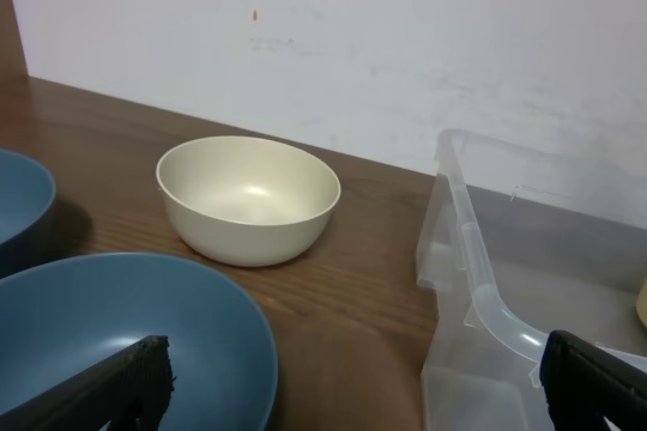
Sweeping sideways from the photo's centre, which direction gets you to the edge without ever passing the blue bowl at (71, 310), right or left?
Right
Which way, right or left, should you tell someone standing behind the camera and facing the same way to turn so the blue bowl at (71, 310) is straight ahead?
Left
